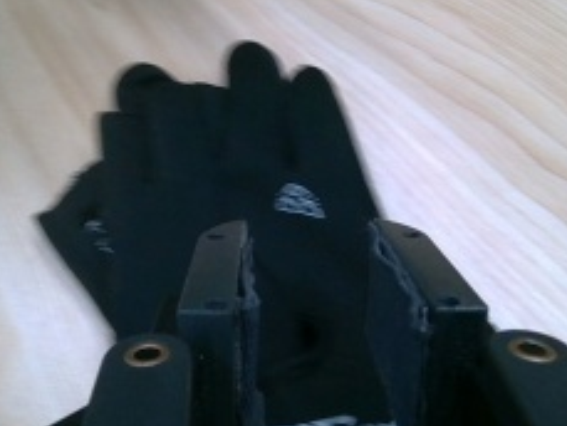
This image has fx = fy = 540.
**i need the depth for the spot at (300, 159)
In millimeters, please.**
202 millimeters

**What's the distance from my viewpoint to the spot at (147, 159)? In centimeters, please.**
20.5 centimeters

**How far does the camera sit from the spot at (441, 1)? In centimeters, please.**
27.0 centimeters

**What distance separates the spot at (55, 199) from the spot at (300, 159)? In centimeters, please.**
10.4 centimeters

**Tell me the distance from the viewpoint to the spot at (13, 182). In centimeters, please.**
22.7 centimeters

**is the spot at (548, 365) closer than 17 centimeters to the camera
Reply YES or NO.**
YES

